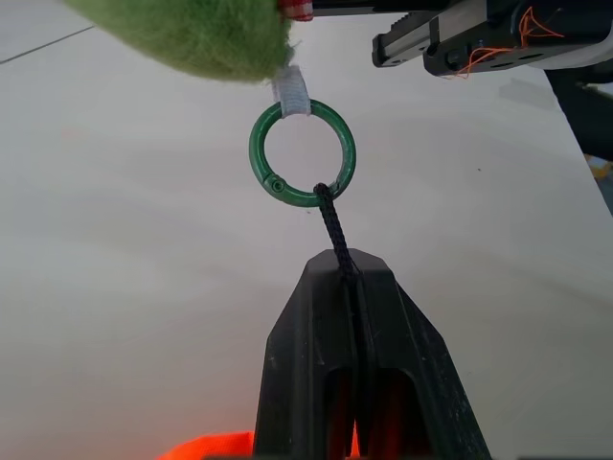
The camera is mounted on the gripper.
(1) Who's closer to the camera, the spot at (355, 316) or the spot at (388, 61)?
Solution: the spot at (355, 316)
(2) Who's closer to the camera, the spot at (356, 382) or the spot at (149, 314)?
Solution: the spot at (356, 382)
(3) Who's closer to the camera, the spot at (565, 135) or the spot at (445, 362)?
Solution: the spot at (445, 362)
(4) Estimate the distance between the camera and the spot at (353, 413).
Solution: about 65 mm
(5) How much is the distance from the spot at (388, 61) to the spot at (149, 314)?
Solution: about 130 mm
